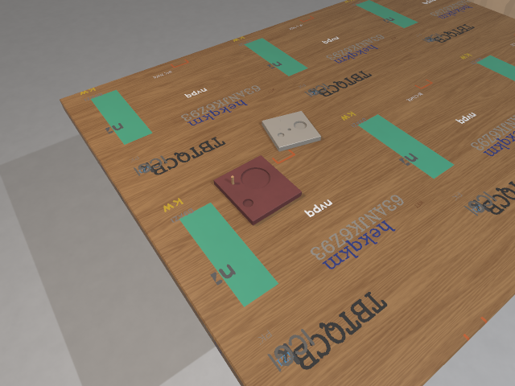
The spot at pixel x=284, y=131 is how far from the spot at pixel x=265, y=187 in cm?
Approximately 14 centimetres
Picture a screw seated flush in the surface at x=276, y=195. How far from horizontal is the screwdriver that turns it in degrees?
Approximately 90°
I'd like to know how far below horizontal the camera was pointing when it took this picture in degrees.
Approximately 49°
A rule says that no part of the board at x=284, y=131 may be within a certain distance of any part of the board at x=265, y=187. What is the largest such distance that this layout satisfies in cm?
Approximately 4 centimetres
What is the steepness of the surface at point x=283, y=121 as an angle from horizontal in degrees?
Approximately 0°
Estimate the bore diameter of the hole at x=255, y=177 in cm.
Approximately 5 centimetres
